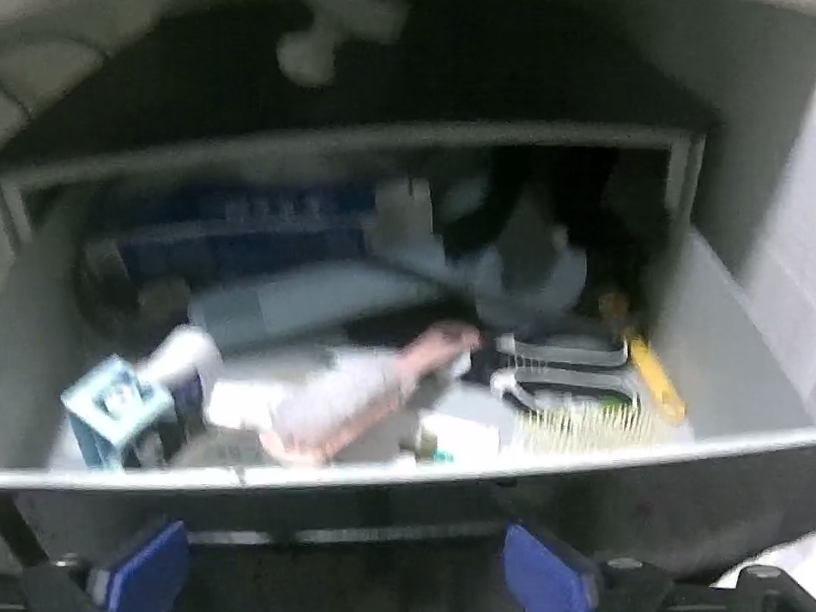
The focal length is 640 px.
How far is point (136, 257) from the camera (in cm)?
41.2
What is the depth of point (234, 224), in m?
0.400
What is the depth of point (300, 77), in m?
0.344
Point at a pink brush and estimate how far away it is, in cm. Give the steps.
Location: (335, 409)
Edge pixels: (351, 363), (388, 414)
Size in pixels = sqrt((388 - 351)**2 + (414 - 363)**2) = 63 px
True size ~ 2.9 cm
Distance = focal length * true size / size in pixels = 640 * 2.9 / 63 = 29.5 cm
